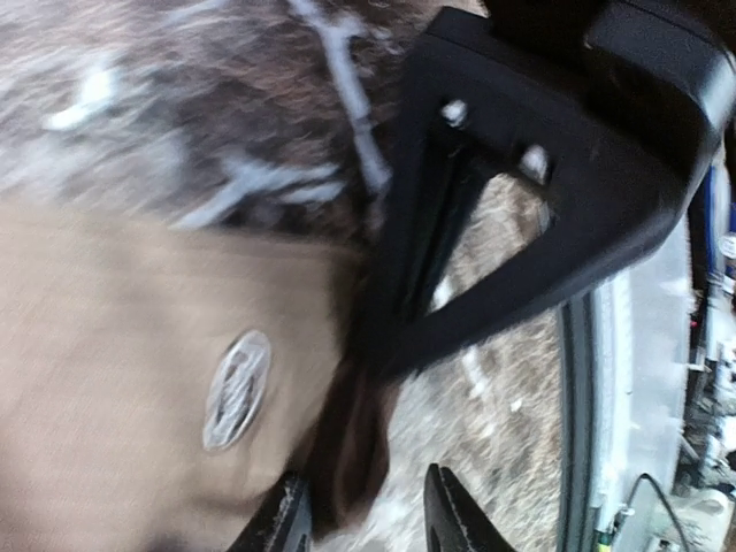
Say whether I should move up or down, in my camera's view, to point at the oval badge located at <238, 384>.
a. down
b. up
b.
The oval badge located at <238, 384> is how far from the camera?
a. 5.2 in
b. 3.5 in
b.
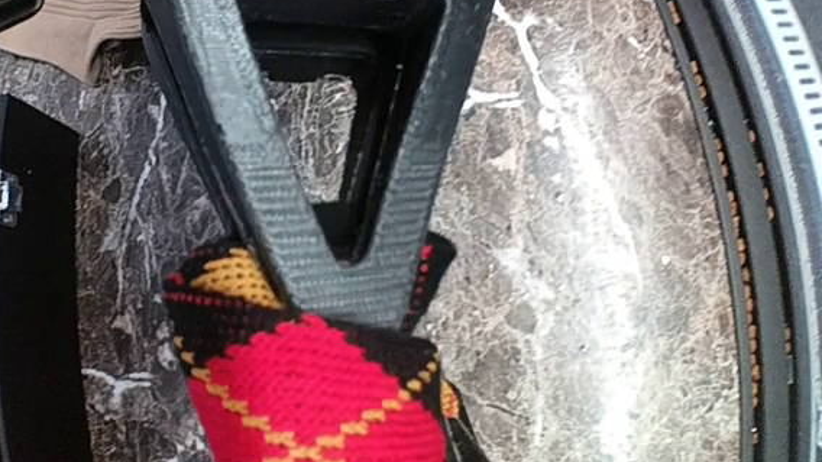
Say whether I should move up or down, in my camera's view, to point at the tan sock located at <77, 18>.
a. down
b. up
b.
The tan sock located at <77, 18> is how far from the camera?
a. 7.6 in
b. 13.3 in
b.
